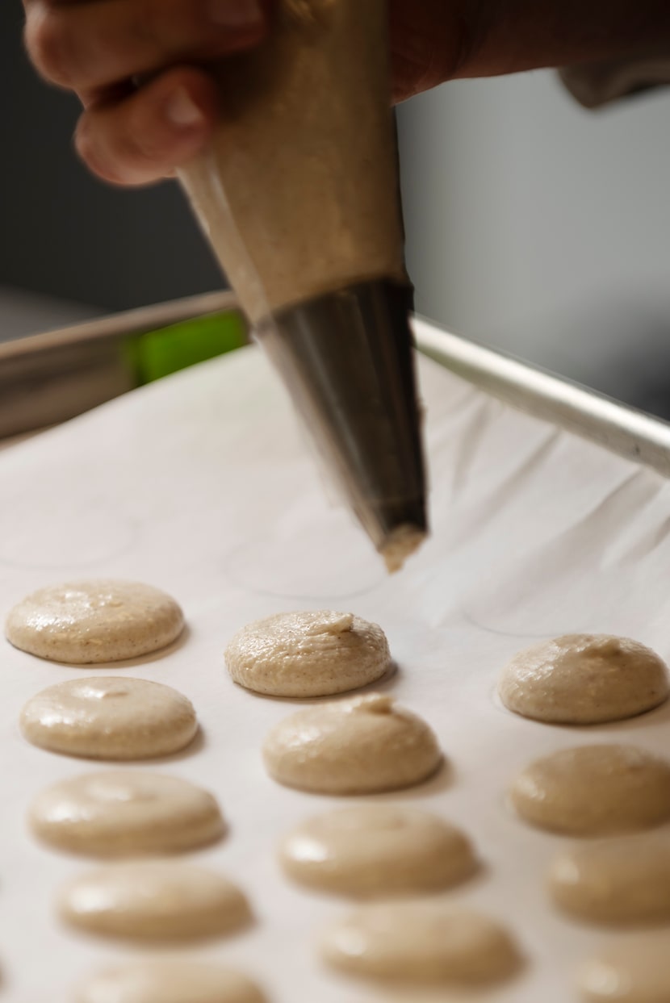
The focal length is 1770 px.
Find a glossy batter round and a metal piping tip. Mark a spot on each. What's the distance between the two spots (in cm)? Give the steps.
Glossy batter round: at (421, 944), depth ≈ 31.3 cm
Metal piping tip: at (360, 403), depth ≈ 33.0 cm
Offset across the image ≈ 9.7 cm
Depth offset = 33.0 − 31.3 = 1.7 cm
Total distance = √(offset across the image² + depth offset²) = √(9.7² + 1.7²) = 9.8 cm
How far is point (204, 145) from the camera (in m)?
0.315
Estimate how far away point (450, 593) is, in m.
0.460
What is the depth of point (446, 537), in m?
0.486
